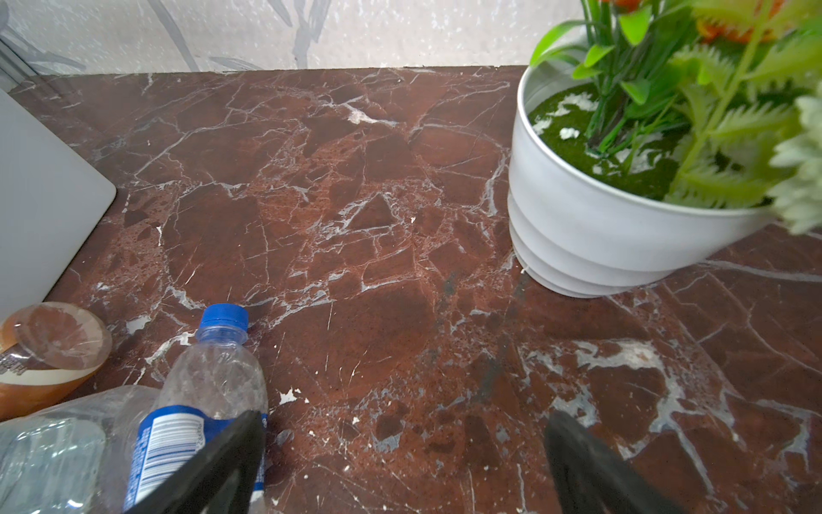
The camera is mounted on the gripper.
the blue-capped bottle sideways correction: Left 112 mm.
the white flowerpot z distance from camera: 136 mm.
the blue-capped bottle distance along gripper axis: 66 mm.
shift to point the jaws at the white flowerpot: Right 96 mm, up 34 mm.
